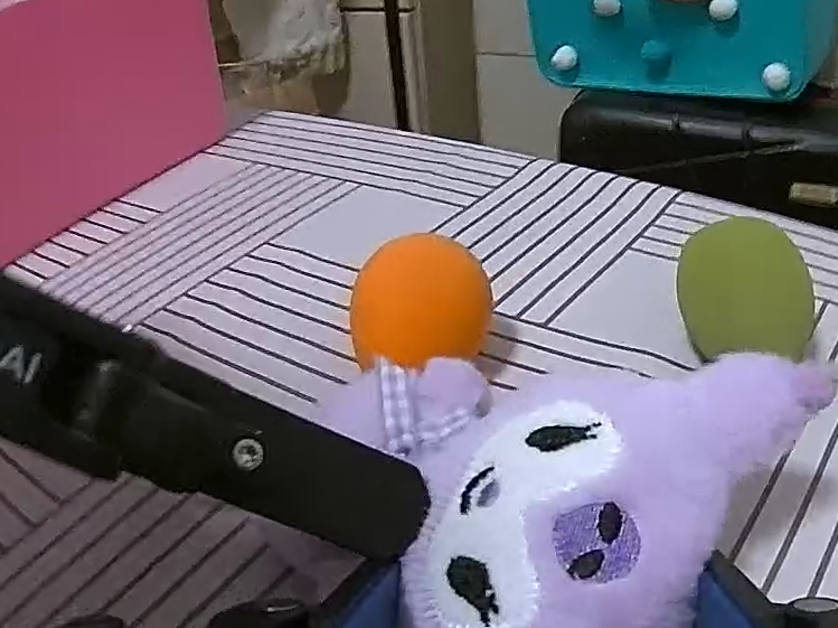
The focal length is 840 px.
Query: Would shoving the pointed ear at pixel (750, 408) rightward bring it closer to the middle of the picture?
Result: No
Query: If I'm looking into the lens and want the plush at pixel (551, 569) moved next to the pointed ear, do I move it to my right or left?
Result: Left
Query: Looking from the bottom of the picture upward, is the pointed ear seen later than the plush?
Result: Yes
